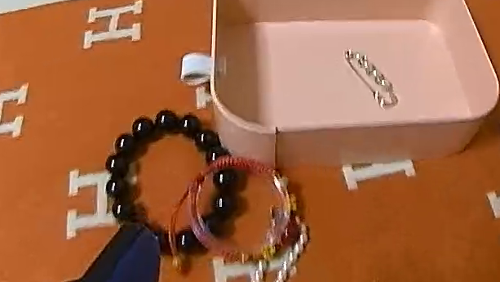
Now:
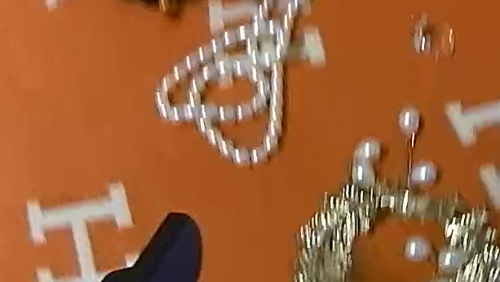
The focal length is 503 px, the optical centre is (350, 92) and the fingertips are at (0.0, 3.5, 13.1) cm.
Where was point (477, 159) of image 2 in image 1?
out of view
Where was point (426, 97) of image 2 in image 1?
out of view
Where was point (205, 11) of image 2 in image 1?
[210, 266]
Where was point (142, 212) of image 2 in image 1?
out of view
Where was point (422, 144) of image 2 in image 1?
out of view
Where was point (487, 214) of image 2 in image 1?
out of view
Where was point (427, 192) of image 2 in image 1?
out of view
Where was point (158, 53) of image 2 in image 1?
out of view
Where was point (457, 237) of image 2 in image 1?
out of view
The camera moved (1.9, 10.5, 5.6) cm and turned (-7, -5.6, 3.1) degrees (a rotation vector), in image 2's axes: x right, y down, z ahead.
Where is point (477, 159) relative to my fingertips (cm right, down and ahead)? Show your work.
Match in image 1: out of view, so can't triangulate
Depth by eye ≈ 18.8 cm
Right of the camera ≈ 4.9 cm
Down from the camera ≈ 2.6 cm
From the fingertips = (right, down, depth) − fingertips = (4.9, 2.6, 18.8) − (0.0, 3.5, 13.1) = (4.9, -0.9, 5.7) cm
Between the fingers? no
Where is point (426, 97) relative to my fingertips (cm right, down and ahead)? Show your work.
Match in image 1: out of view, so can't triangulate
Depth by eye ≈ 20.2 cm
Right of the camera = (x − centre x) × depth ÷ focal length = (426 − 350) × 20.2 ÷ 503 = 3.1 cm
Down from the camera = (y − centre y) × depth ÷ focal length = (97 − 92) × 20.2 ÷ 503 = 0.2 cm
From the fingertips = (right, down, depth) − fingertips = (3.1, 0.2, 20.2) − (0.0, 3.5, 13.1) = (3.1, -3.3, 7.1) cm
Between the fingers? no
